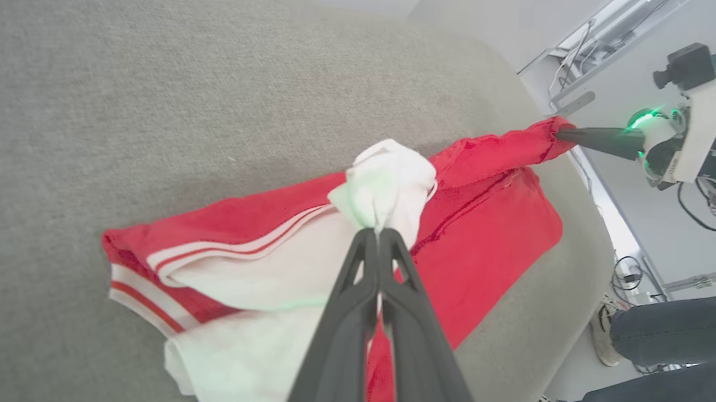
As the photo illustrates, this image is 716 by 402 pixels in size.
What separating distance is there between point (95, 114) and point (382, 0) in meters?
0.560

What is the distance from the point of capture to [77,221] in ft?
0.587

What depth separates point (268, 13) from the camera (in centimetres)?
35.6

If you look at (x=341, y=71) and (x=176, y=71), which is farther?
(x=341, y=71)

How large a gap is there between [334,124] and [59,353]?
0.244 m

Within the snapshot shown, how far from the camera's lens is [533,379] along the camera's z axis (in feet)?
1.141

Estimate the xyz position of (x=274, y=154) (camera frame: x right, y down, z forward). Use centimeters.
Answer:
(-6.3, -3.5, 26.6)

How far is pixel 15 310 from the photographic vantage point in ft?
0.497

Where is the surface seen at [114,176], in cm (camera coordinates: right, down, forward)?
(-13.5, -1.3, 19.8)

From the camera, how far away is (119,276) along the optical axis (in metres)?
0.163

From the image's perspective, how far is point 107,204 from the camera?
0.190m

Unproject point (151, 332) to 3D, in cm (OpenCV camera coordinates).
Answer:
(-10.3, 6.6, 17.5)

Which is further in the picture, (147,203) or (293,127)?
(293,127)

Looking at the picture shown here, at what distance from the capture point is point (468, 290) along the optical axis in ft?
1.047

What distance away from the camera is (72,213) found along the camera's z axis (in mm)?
179

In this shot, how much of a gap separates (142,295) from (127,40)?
0.190 m

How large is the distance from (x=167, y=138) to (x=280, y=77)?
0.125 m

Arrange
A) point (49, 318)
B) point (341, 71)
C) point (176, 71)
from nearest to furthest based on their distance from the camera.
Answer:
point (49, 318) → point (176, 71) → point (341, 71)

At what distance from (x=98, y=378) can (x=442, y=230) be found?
268 millimetres

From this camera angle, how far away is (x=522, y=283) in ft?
1.337

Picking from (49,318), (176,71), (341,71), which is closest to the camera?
(49,318)

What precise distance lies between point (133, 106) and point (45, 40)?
0.215ft

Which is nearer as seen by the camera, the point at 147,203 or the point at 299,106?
the point at 147,203
